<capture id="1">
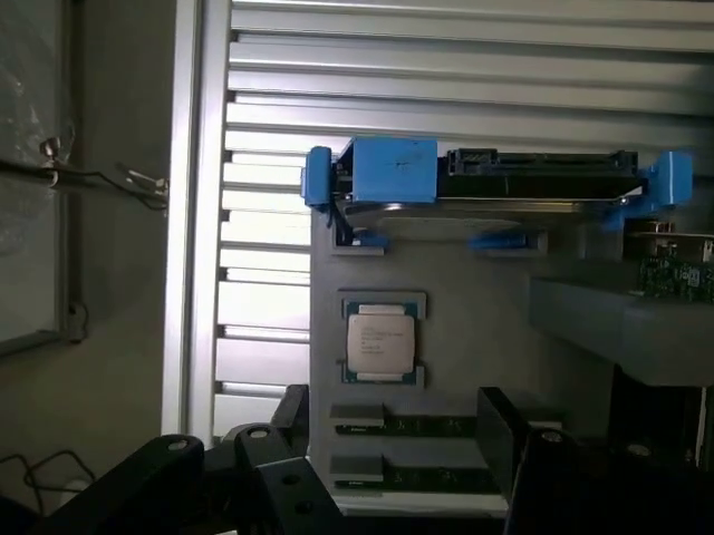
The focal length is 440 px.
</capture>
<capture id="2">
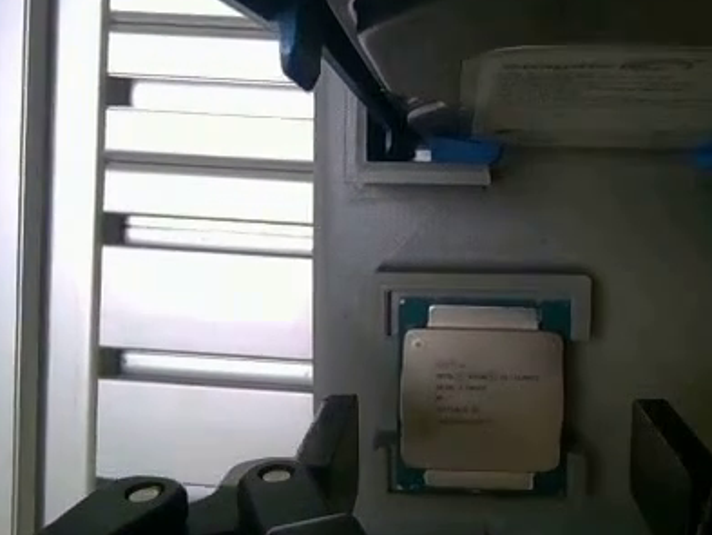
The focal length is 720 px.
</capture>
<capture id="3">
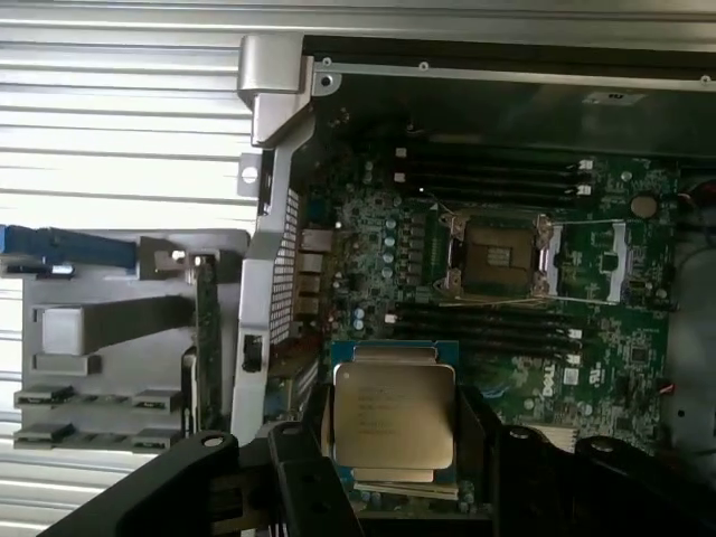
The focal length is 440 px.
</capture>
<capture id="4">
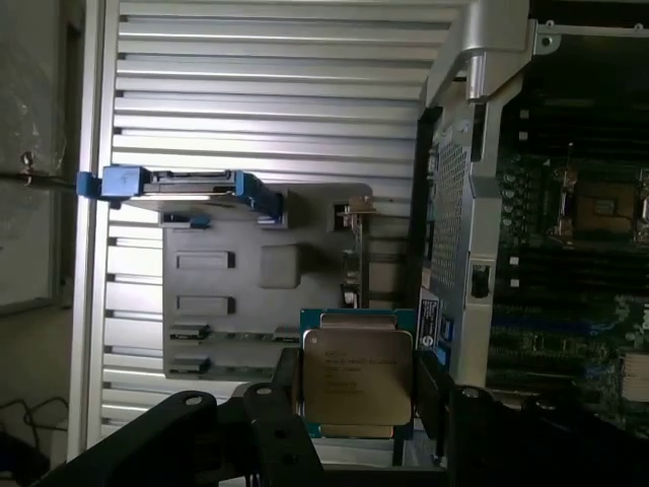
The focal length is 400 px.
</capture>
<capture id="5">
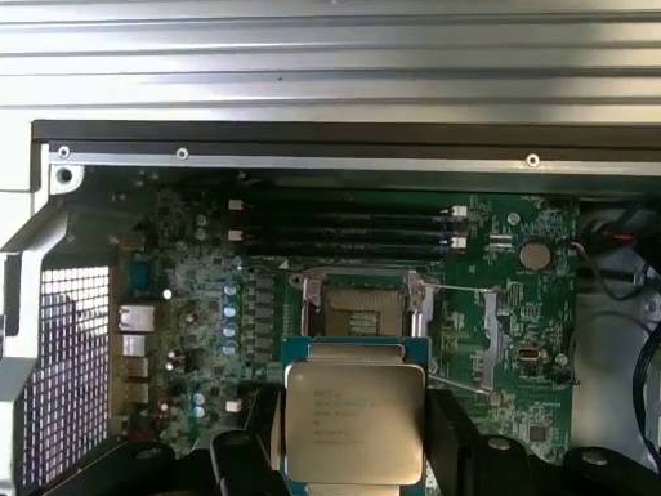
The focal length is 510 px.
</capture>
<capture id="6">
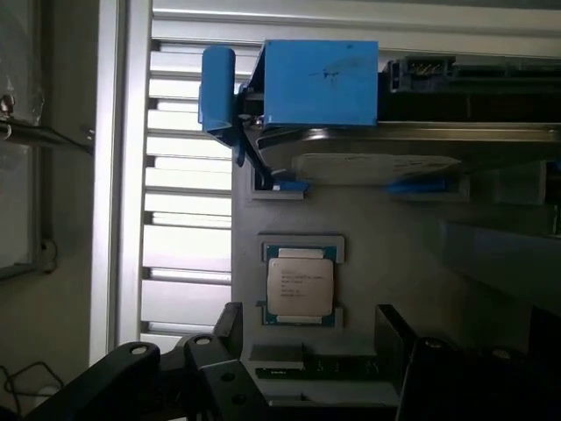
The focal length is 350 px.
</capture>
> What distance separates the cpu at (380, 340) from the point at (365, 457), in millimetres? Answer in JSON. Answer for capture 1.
{"value_mm": 83}
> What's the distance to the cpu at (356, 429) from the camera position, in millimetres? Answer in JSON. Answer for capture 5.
{"value_mm": 135}
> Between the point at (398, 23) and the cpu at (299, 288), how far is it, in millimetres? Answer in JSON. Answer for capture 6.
{"value_mm": 191}
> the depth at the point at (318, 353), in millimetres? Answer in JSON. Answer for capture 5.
{"value_mm": 143}
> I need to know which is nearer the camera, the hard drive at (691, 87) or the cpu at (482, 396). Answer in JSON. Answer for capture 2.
{"value": "hard drive"}
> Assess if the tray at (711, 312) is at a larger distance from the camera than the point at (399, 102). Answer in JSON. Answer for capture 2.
{"value": true}
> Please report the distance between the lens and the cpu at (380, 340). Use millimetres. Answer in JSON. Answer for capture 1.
{"value_mm": 280}
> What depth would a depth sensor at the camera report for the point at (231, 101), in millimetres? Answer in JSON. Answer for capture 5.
{"value_mm": 377}
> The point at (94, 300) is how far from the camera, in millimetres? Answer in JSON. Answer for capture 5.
{"value_mm": 293}
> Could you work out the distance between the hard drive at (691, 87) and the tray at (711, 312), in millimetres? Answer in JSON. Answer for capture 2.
{"value_mm": 117}
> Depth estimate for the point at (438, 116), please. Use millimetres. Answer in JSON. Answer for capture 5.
{"value_mm": 370}
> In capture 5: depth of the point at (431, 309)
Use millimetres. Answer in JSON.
{"value_mm": 339}
